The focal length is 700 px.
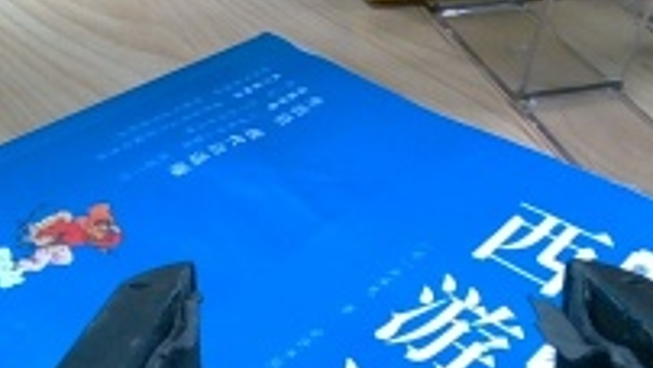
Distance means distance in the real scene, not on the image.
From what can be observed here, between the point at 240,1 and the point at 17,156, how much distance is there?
175 millimetres

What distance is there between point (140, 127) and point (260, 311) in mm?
80

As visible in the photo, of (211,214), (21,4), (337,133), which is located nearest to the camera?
(211,214)

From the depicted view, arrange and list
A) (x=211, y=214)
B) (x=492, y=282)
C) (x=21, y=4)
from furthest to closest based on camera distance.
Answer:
(x=21, y=4)
(x=211, y=214)
(x=492, y=282)

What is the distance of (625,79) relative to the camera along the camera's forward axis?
11.93 inches

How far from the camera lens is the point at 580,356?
0.275ft

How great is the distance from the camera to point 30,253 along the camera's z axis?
167 millimetres

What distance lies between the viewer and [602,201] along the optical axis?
0.565 ft

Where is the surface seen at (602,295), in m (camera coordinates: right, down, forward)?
(0.034, 0.014, 0.084)

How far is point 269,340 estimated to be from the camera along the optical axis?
0.480 ft

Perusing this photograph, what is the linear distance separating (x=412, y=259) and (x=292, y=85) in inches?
3.32

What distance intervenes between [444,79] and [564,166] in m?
0.120

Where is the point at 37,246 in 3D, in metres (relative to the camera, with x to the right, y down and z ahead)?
(-0.070, 0.015, 0.168)

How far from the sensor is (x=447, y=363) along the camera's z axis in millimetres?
139

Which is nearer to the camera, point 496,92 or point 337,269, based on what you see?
point 337,269

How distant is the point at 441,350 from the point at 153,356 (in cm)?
8.1

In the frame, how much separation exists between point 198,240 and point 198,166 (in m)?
0.029

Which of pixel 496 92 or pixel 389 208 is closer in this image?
pixel 389 208

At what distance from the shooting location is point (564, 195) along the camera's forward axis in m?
0.176

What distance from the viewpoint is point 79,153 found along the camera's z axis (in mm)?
196

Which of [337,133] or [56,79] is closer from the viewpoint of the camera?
[337,133]

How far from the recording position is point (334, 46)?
12.40 inches

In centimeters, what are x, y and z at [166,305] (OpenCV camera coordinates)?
(-1.9, 1.4, 8.2)
